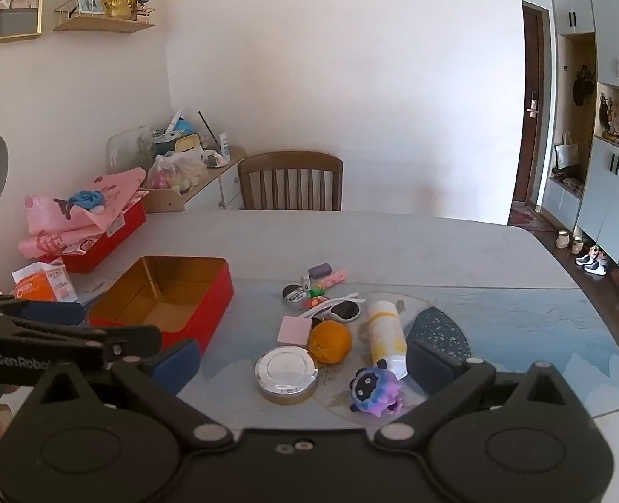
Along the viewing direction, how far away is the surface at (313, 78) (centimeters)? 119.0 cm.
Less than 100 cm between the lens and the surface at (542, 167)? True or false? False.
Estimate how far the surface at (494, 304) lies from the surface at (571, 335) in the physical scene. Use centimeters. 15.5 cm.
what is distance of the surface at (552, 338) to the camera
Use centimeters. 37.7 cm.
Nearer to camera: the surface at (494, 304), or the surface at (510, 109)? The surface at (494, 304).
The surface at (455, 163) to the surface at (552, 338), how far (centimeters)? 108.7 cm.
